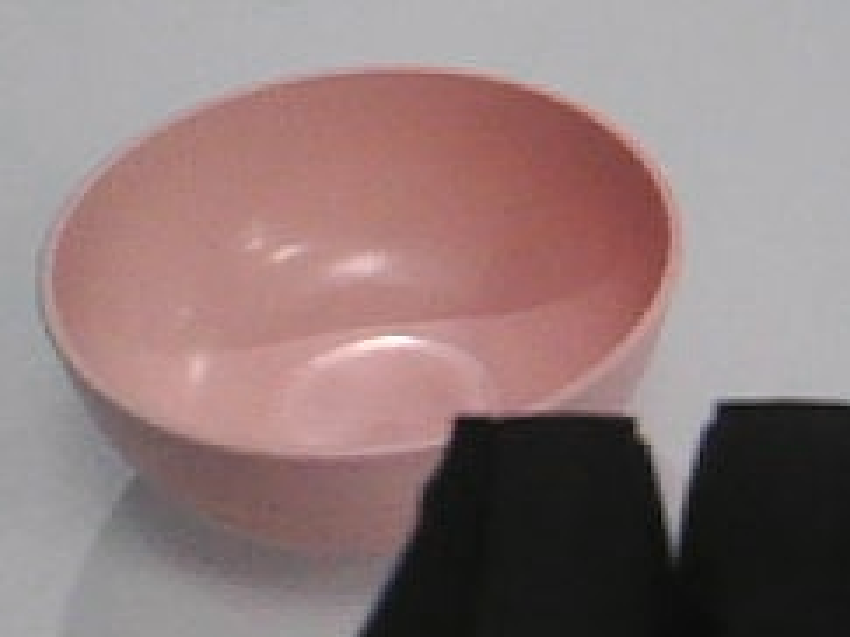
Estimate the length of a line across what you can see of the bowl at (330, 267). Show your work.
True size ≈ 13.3 cm
Opposite edges: (110, 436), (617, 131)
Apparent size = √((617 - 110)² + (436 - 131)²) = 592 px
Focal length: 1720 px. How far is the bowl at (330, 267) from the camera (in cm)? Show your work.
Distance = focal length × true size / apparent size = 1720 × 13.3 / 592 = 38.6 cm
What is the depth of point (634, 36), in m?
0.55
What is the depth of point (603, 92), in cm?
52.5
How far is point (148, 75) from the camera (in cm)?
52.6
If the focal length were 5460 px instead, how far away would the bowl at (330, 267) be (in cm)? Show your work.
Distance = focal length × true size / apparent size = 5460 × 13.3 / 592 = 122.7 cm
